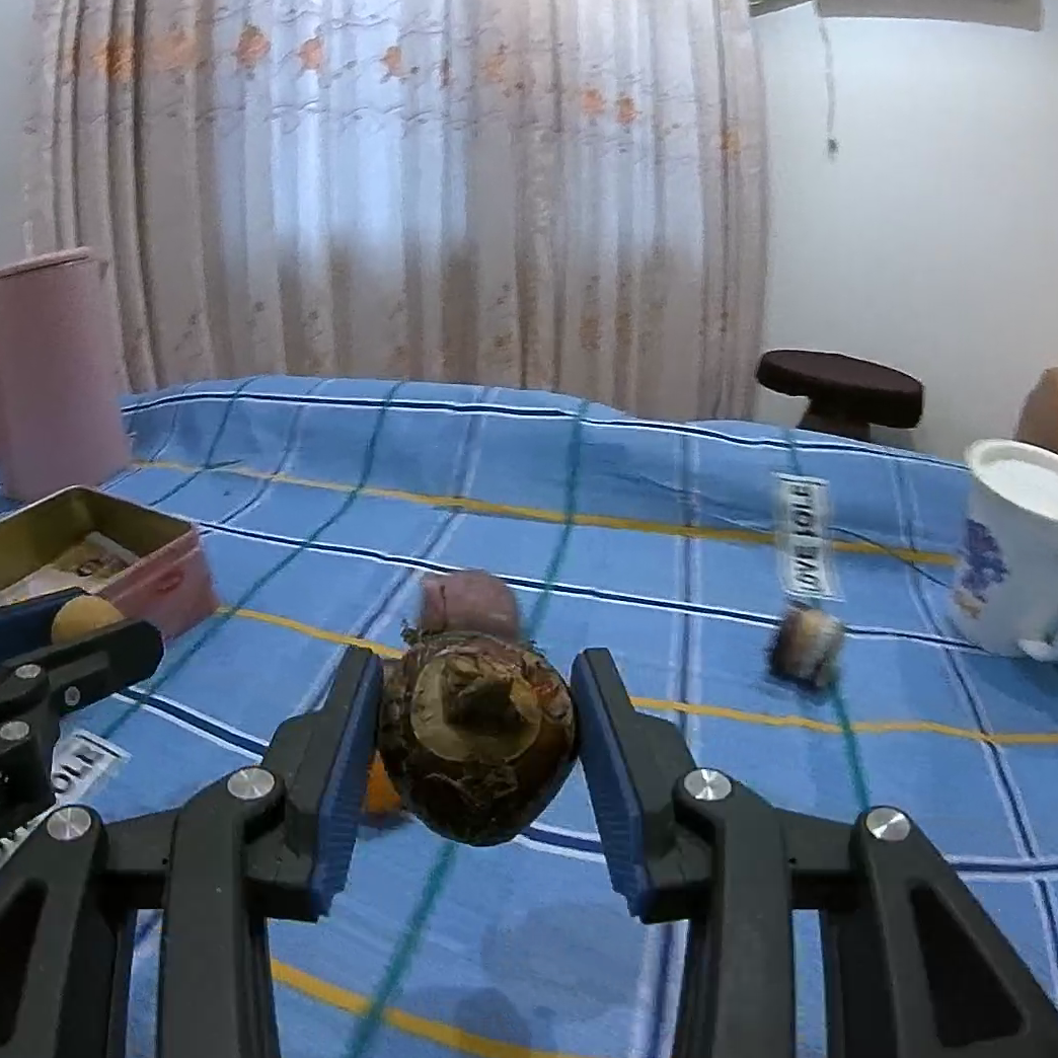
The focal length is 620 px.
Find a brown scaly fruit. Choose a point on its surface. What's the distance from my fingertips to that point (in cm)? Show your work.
Where the fingertips would meet: pixel (477, 676), depth ≈ 12.9 cm
Brown scaly fruit: pixel (478, 750), depth ≈ 10.1 cm
Ahead = object depth - fingertip depth = 10.1 - 12.9 = -2.8 cm
Right of the fingertips ≈ 0.0 cm
Down from the fingertips ≈ 0.6 cm
Distance = √(ahead² + right² + down²) = √((-2.8)² + 0.0² + 0.6²) = 2.9 cm
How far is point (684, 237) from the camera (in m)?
1.89
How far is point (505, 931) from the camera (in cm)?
15.7
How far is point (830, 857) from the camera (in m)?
0.06
